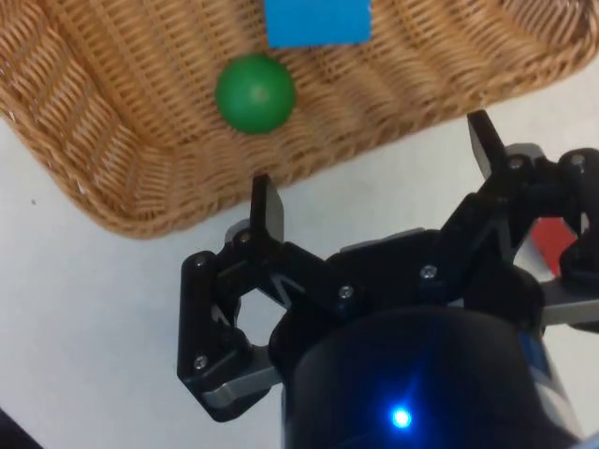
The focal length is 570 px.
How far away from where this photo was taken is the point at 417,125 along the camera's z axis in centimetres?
29.2

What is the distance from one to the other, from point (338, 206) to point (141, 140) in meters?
0.14

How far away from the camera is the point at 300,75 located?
0.33m

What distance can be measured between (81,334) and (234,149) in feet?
0.78

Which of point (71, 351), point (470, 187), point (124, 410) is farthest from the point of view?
point (124, 410)

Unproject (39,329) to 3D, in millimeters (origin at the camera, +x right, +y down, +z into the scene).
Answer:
(-214, 78, 470)

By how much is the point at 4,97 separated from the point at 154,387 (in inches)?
11.96

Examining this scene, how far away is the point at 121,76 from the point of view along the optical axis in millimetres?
333

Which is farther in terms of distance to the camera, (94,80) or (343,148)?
(94,80)

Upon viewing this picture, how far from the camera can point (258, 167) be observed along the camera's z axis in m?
0.32

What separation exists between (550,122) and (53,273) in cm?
36.7

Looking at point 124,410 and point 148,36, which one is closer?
point 148,36

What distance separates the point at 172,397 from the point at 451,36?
0.38m

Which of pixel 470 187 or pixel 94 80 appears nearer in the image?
pixel 94 80

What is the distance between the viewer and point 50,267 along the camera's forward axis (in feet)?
1.42

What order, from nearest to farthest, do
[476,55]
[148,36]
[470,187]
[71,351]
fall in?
[476,55], [148,36], [470,187], [71,351]

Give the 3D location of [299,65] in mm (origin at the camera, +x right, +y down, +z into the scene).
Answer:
(-1, -97, 329)

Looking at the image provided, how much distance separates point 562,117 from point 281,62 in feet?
0.59

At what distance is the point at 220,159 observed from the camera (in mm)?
337

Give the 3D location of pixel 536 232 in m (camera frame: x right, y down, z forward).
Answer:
(0.164, -0.001, 0.399)

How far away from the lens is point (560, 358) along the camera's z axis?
1.597 feet

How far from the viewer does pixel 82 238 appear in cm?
41.7

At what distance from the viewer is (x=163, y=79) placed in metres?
0.33
